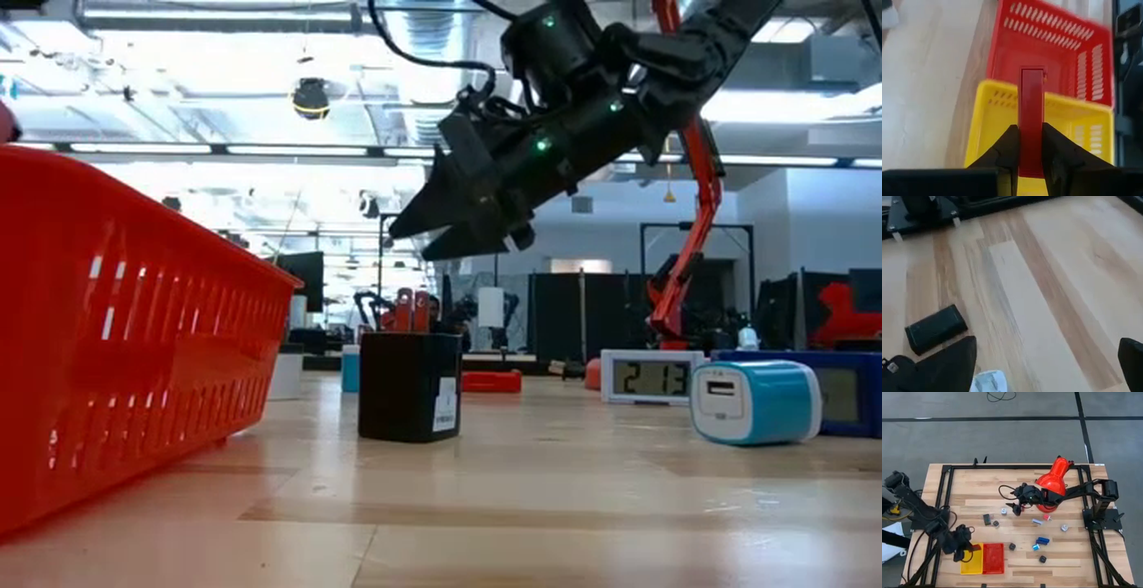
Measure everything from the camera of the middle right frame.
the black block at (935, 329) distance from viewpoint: 255 mm
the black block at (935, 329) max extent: 61 mm
